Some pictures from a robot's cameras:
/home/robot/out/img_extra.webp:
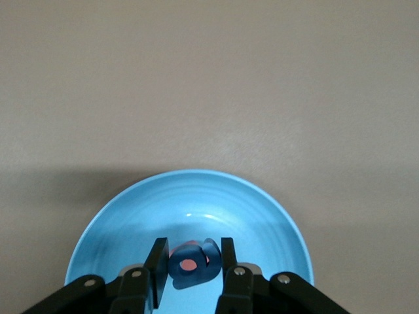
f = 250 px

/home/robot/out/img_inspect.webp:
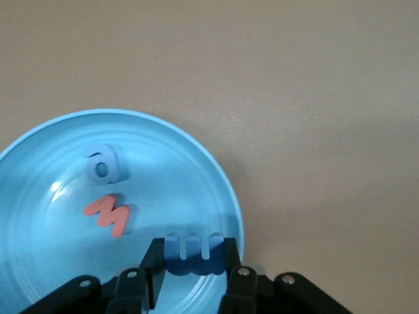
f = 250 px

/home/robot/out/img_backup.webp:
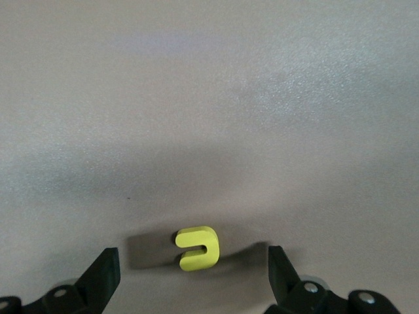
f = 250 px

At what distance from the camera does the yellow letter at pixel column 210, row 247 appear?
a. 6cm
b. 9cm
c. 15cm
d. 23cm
c. 15cm
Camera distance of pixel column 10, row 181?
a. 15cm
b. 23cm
a. 15cm
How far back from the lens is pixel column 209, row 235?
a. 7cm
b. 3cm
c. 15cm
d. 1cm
c. 15cm
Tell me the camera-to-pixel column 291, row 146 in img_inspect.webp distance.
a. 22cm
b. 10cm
a. 22cm
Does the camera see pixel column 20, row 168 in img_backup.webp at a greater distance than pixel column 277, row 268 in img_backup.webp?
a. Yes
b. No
a. Yes
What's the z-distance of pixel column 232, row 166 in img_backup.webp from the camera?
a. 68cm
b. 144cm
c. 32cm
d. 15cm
d. 15cm
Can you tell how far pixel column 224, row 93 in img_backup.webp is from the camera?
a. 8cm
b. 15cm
b. 15cm
